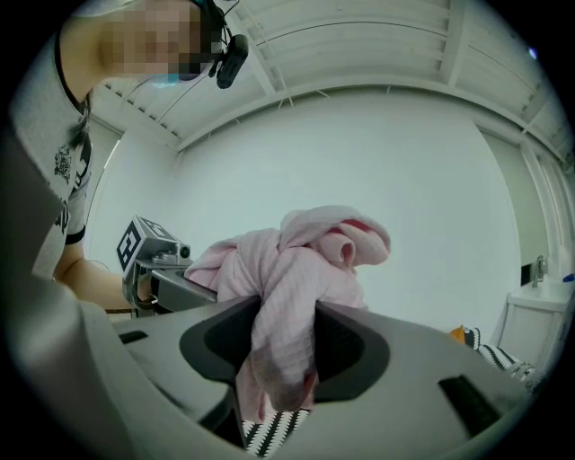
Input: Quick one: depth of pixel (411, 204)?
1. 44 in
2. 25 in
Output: 2
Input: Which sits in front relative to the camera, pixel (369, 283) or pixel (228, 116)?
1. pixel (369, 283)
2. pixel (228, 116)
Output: 1
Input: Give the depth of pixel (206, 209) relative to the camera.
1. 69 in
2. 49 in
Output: 2
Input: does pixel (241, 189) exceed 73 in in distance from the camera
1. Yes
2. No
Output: 2
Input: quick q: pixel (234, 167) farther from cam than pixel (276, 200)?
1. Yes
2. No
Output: 1
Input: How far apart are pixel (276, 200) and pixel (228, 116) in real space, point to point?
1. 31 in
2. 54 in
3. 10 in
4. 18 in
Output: 2
